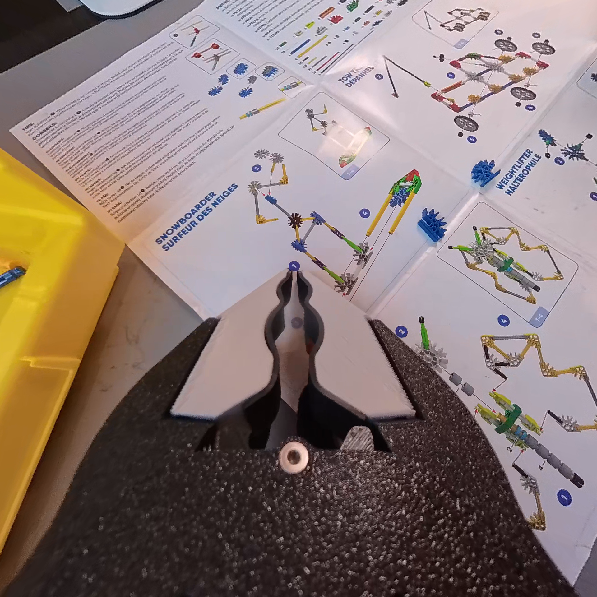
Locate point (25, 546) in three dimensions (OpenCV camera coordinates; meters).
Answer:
(-0.129, 0.117, 0.118)

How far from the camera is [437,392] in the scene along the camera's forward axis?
0.07m

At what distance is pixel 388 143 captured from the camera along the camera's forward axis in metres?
0.18

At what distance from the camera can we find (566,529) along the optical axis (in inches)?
4.70

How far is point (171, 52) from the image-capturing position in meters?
0.21

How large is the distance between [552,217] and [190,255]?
0.24 meters

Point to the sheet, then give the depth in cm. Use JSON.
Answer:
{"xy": [210, 265], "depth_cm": 15.6}

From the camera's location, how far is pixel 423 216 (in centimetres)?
16.5

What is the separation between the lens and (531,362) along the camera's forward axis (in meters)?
0.14

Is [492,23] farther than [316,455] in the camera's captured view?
Yes

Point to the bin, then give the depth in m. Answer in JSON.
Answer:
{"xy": [48, 290], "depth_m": 0.101}

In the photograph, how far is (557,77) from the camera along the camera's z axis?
0.656 ft

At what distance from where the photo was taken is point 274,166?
0.18 metres

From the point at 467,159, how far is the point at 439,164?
0.070 ft

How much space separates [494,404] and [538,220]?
12.4 centimetres

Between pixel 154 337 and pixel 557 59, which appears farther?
pixel 557 59

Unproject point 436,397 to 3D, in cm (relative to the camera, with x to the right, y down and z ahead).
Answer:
(3.8, 2.7, 6.8)

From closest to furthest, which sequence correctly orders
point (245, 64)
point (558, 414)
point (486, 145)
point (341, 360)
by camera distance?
point (341, 360), point (558, 414), point (486, 145), point (245, 64)

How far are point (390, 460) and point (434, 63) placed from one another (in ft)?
0.95
